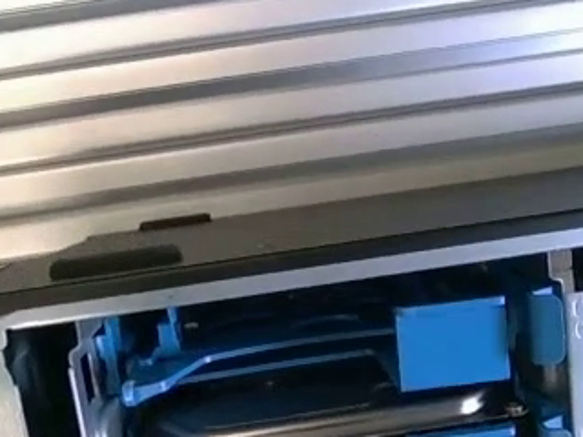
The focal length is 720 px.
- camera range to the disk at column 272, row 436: 6.9 inches
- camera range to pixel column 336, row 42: 12.8 inches
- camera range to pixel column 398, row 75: 12.9 inches
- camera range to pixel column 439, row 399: 7.0 inches
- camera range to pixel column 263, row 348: 7.5 inches
